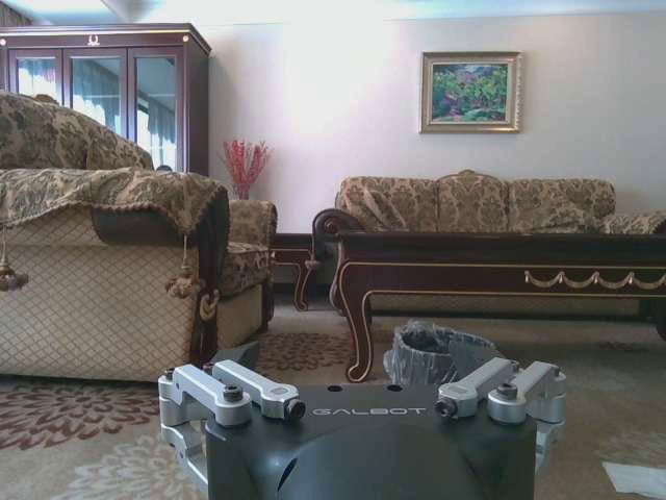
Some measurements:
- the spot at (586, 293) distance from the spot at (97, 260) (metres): 1.5
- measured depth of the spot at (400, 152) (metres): 3.4
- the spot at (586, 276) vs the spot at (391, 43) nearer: spot at (586, 276)
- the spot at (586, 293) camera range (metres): 1.3
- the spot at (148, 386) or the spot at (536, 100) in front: spot at (148, 386)
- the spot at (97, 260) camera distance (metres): 1.2
